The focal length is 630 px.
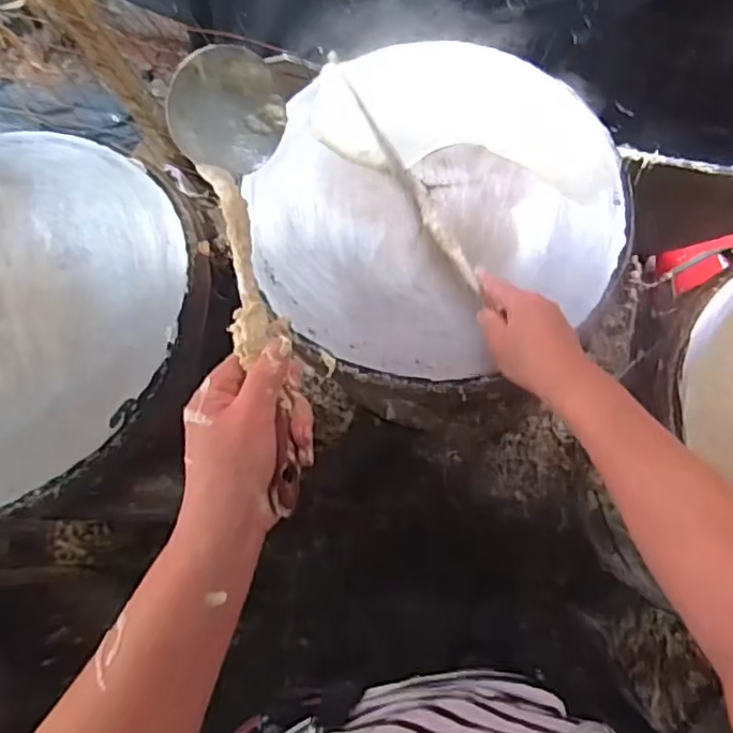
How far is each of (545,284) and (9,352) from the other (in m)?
0.475

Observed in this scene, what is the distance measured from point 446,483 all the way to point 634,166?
86.7cm

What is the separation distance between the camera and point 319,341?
56.8cm

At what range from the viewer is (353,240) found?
58.4 cm

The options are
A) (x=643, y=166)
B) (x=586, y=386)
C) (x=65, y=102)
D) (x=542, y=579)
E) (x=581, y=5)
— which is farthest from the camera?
(x=65, y=102)

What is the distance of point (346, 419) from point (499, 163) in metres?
0.576

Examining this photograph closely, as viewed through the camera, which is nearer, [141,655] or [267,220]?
[141,655]

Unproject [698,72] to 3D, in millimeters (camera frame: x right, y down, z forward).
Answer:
(754, -667, 1258)

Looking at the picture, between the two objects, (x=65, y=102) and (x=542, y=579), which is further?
(x=65, y=102)

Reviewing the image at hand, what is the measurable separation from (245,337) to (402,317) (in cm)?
17.7

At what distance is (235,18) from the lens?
1.314m

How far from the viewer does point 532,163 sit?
581 millimetres

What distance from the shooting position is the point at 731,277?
532 mm

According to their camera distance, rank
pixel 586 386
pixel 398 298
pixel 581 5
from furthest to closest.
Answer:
1. pixel 581 5
2. pixel 398 298
3. pixel 586 386

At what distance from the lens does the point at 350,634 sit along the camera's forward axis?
1243 millimetres

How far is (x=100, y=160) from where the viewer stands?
0.644 meters

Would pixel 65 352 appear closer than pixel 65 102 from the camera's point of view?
Yes

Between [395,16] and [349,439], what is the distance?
2.927 ft

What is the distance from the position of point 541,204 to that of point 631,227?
9.3cm

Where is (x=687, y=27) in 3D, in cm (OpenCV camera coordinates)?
(66.4, -70.1, 113.6)

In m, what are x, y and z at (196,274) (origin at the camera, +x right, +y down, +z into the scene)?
(-0.158, -0.092, 0.616)

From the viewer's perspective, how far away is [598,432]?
415 millimetres

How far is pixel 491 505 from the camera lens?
136.0cm
